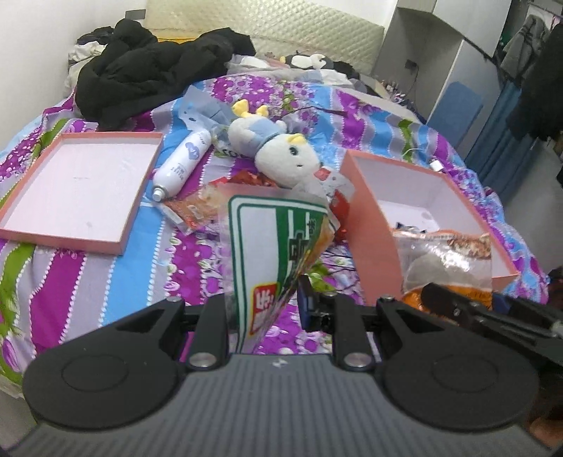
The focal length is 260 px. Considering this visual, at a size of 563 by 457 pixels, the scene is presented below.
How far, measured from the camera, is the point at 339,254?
0.46 metres

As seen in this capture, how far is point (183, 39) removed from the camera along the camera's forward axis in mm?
1369

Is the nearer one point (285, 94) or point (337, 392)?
point (337, 392)

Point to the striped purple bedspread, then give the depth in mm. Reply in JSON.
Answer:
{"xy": [106, 274], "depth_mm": 319}

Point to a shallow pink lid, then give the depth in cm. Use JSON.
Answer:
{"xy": [77, 186], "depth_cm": 42.1}

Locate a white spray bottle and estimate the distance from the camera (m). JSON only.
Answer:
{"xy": [181, 160], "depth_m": 0.480}

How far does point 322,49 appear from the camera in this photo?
5.522ft

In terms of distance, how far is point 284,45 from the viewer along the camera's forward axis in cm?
163.9

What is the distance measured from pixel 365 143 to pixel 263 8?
1.45 meters

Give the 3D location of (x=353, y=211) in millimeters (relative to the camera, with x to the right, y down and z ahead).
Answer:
(134, -18, 475)

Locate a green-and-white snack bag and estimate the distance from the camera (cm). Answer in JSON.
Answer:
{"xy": [274, 246], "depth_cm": 10.4}

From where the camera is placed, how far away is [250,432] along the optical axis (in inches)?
1.47

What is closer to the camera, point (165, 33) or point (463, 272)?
point (463, 272)

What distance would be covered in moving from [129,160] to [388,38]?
2.16 metres

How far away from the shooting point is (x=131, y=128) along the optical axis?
0.61 m

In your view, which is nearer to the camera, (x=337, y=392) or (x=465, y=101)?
(x=337, y=392)

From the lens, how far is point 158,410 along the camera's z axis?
0.04 m

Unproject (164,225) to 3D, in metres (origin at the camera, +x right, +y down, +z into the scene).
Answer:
(-0.201, 0.008, 0.424)

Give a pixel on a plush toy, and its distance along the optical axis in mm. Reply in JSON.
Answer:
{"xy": [278, 151], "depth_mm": 510}

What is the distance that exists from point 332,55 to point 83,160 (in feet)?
6.21

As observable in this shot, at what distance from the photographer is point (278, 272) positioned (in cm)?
10.6

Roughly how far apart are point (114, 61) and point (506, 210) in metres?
2.99
